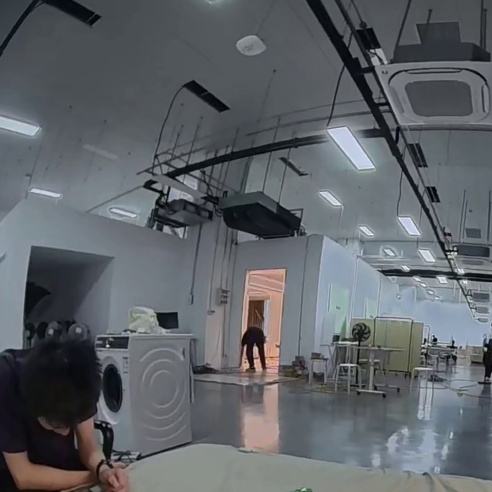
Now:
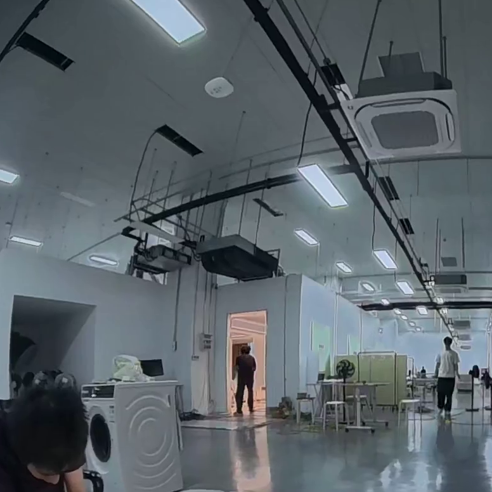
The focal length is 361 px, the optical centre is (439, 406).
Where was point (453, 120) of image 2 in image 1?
[488, 93]
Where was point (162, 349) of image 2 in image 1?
[179, 302]
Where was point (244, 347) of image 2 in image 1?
[260, 304]
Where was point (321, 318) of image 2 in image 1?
[340, 280]
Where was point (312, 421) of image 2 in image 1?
[324, 382]
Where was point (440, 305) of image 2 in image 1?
[460, 275]
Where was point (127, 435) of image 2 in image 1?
[139, 386]
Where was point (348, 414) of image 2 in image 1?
[360, 377]
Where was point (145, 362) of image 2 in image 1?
[161, 314]
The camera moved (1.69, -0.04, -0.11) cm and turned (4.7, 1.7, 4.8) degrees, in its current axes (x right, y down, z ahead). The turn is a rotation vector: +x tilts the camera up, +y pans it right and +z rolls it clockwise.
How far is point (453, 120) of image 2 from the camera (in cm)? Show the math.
Same point in image 1: (488, 93)
Lens distortion: too large to triangulate
Estimated depth ≈ 269.0 cm
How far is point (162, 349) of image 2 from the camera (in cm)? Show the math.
Same point in image 1: (179, 302)
Lens distortion: too large to triangulate
Estimated depth ≈ 600.5 cm
